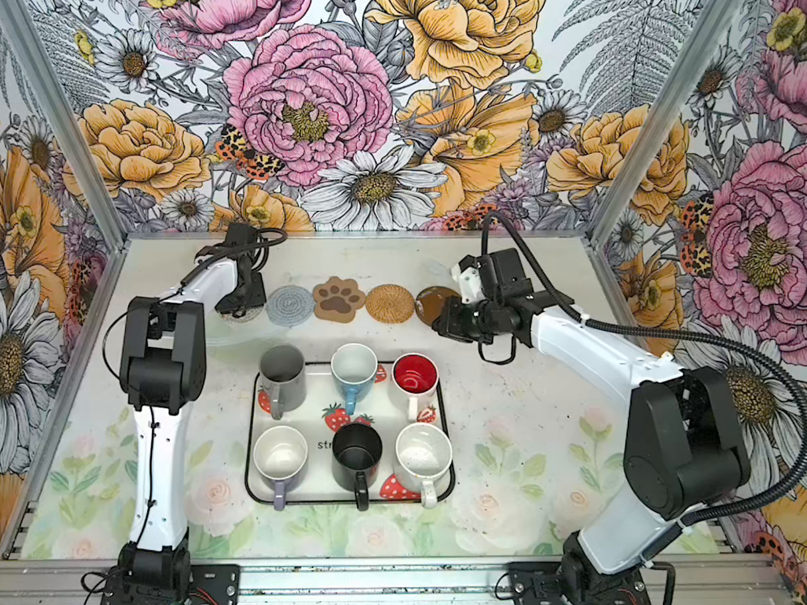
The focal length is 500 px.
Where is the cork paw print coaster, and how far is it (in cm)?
(334, 300), 111.9 cm
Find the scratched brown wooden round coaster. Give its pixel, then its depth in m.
(430, 300), 1.120 m
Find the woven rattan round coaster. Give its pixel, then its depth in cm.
(391, 304), 111.2 cm
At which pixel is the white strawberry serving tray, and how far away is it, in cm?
(296, 457), 87.2 cm
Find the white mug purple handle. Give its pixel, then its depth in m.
(280, 452), 0.869 m
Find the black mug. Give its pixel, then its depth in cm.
(356, 448), 87.9 cm
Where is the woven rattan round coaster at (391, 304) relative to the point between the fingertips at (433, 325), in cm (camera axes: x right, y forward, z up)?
-5.7, 18.1, 3.0
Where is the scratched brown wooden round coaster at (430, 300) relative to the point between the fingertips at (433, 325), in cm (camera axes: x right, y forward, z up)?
3.0, 18.9, 3.8
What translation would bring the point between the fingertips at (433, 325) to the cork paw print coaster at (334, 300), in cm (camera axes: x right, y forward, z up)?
-18.4, 18.8, 3.8
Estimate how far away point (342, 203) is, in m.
1.221
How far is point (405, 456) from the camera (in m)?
0.874
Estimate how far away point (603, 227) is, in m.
1.253
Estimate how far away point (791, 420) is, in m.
0.752
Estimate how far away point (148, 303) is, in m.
0.635
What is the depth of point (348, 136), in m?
1.079
